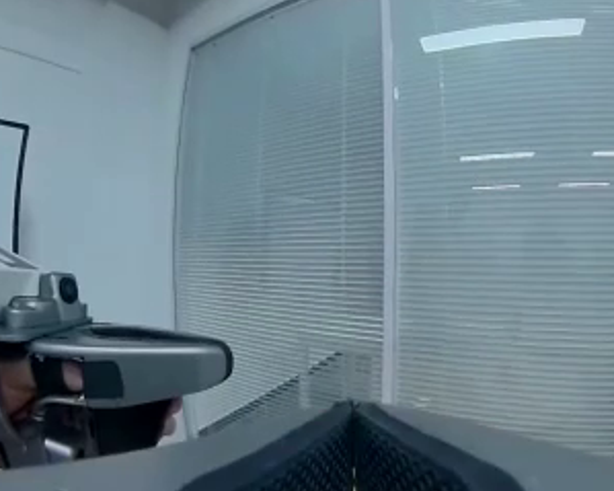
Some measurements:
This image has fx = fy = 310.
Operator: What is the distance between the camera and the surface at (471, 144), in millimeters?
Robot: 830 mm
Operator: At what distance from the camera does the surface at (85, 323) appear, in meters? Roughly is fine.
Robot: 0.19 m
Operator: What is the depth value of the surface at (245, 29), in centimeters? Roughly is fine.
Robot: 135 cm
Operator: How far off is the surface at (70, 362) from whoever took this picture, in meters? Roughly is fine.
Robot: 0.13 m
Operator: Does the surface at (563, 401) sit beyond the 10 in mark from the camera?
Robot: yep
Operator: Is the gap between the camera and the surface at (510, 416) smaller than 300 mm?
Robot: nope
